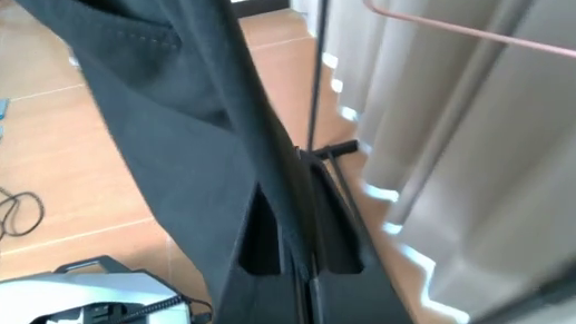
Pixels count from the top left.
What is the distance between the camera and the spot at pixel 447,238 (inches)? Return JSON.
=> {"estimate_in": 40.4}
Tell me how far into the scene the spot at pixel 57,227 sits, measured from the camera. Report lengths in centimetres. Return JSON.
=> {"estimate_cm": 122.5}
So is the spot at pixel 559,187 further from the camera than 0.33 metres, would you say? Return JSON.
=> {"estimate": true}
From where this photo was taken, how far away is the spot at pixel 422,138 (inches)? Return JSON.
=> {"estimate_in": 41.8}
